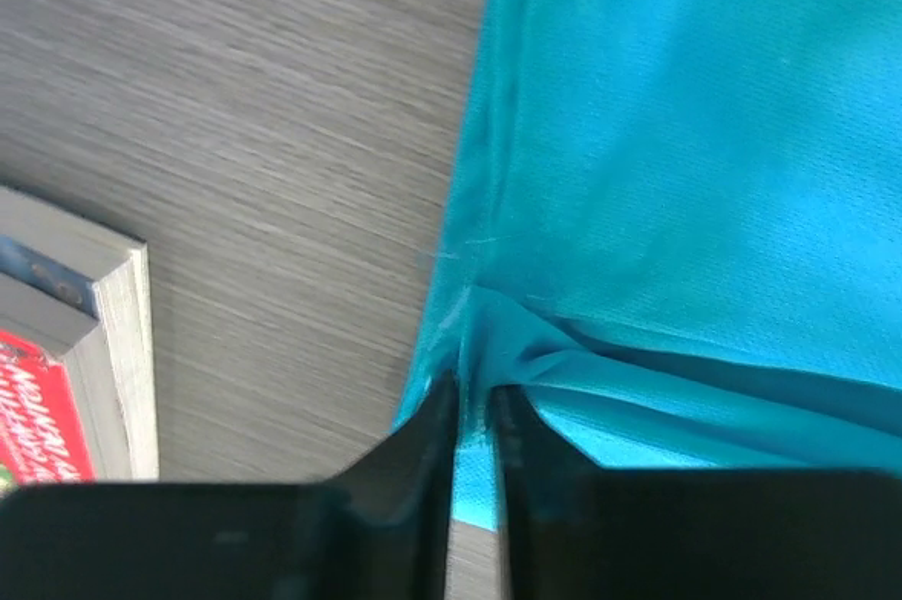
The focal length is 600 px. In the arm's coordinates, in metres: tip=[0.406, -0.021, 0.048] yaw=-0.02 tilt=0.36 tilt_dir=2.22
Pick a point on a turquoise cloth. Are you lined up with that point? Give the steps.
Turquoise cloth: pixel (712, 227)
Going straight down, the gripper lands at: (477, 384)
Offset right in the image ~ 0.049 m
Offset up in the image ~ 0.039 m
Image right, in the arm's axes = (cos(yaw), sin(yaw)) = (cos(-0.02), sin(-0.02)) = (1.000, -0.020)
Image up, in the arm's axes = (-sin(yaw), cos(yaw)) = (0.020, 1.000)
Move = offset right * image right + offset up * image up = 0.049 * (1.000, -0.020) + 0.039 * (0.020, 1.000) = (0.050, 0.038) m
Target = tip + move = (0.406, -0.021) + (0.050, 0.038) = (0.456, 0.017) m
Length of the move = sqrt(0.050**2 + 0.038**2) = 0.063 m
Lined up (within 0.02 m)? 0.063 >= 0.02, so no
